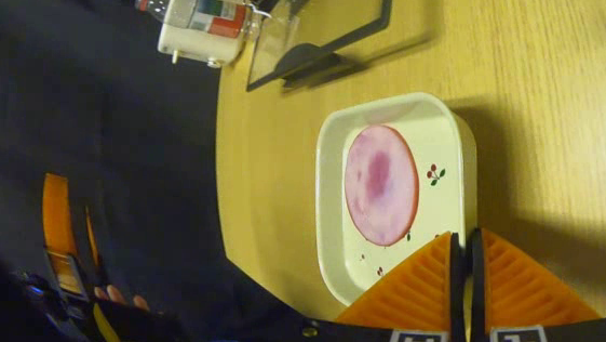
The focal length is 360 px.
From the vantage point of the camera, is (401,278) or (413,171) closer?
(401,278)

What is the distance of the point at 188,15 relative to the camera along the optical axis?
1.724 ft

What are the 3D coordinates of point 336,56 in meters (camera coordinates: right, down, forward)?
(0.026, -0.112, 0.290)

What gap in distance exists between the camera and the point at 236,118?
2.210 ft

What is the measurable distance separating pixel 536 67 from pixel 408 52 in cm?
11.2

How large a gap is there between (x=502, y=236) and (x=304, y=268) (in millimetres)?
296

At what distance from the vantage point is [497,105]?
0.558 feet

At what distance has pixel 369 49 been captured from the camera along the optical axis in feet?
0.926

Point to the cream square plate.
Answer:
(442,127)

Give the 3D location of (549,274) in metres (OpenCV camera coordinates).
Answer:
(0.076, 0.046, 0.092)

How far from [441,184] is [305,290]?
0.331 metres

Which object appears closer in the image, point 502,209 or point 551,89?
point 551,89

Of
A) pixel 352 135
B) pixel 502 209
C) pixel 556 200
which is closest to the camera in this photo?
pixel 556 200

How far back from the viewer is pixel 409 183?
0.605 ft

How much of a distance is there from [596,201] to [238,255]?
2.393 ft

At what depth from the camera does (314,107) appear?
1.228ft

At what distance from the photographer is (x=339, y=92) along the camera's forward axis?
1.075 feet

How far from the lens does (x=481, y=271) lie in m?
0.105
